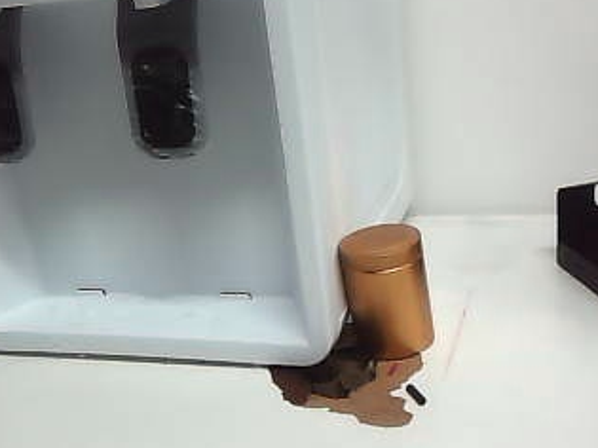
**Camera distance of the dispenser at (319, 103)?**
Estimated at 17.6 inches.

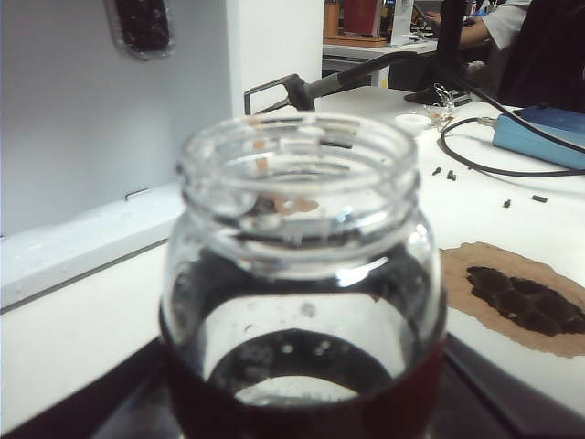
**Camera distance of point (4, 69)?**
Estimated at 8.7 inches.

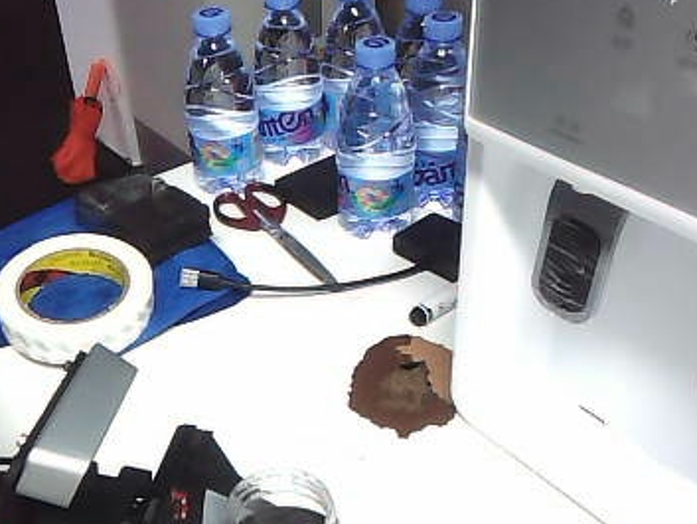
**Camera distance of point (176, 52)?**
Estimated at 81.7 inches.

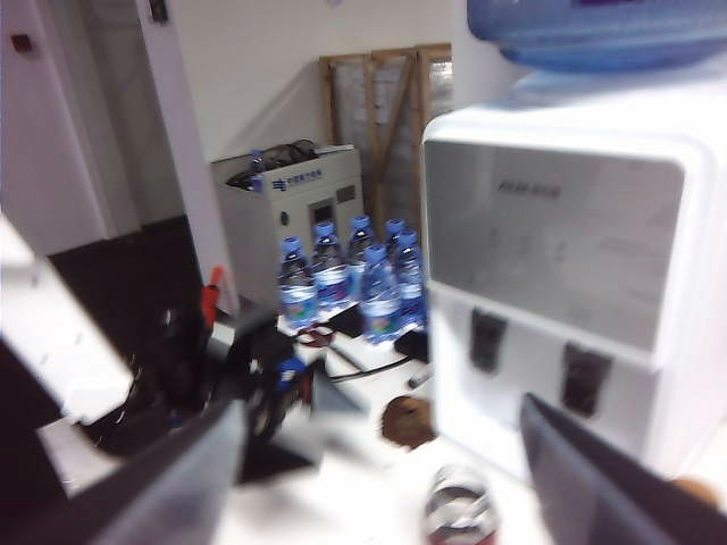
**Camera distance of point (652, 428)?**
Estimated at 17.1 inches.

